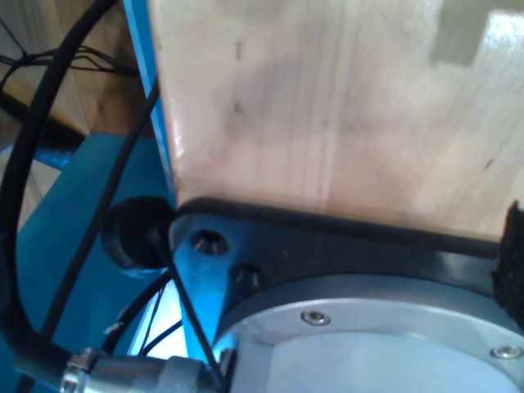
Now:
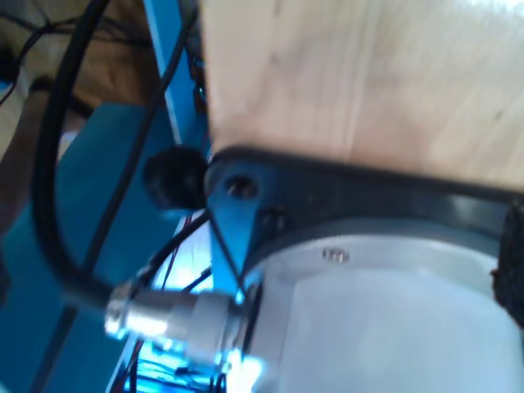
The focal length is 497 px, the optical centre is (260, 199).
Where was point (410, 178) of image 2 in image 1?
[394, 231]
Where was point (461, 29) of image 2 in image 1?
[441, 72]
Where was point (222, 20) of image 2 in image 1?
[176, 65]
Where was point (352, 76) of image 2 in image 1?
[323, 124]
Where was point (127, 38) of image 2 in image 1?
[114, 68]
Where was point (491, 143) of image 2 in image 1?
[481, 193]
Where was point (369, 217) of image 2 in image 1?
[352, 270]
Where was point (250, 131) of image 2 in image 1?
[216, 182]
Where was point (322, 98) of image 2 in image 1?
[292, 147]
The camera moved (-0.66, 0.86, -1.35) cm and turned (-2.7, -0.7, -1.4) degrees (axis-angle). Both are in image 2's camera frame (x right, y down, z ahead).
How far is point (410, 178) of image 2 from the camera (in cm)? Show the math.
Match in image 1: (394, 231)
Lens distortion: small
With the camera's turn undone = (394, 231) rotated by (2.7, 0.7, 1.4) degrees = (400, 211)
Shift in y = 211 - 178 = 33 px
Pixels from centre = 211 - 199 = 12 px
Depth = (focal length × move down - pixels from centre × move ahead) / shift = (497 × 0.86 - 12 × (-1.35)) / 33 = (427.42 - (-16.2)) / 33 = 443.62 / 33 = 13.4 cm
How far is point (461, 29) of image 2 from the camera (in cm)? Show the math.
Match in image 1: (441, 72)
Lens distortion: small
With the camera's turn undone = (441, 72) rotated by (2.7, 0.7, 1.4) degrees = (454, 51)
Shift in y = 51 - 29 = 22 px
Pixels from centre = 51 - 199 = -148 px
Depth = (focal length × move down - pixels from centre × move ahead) / shift = (497 × 0.86 - (-148) × (-1.35)) / 22 = (427.42 - 199.8) / 22 = 227.62 / 22 = 10.3 cm
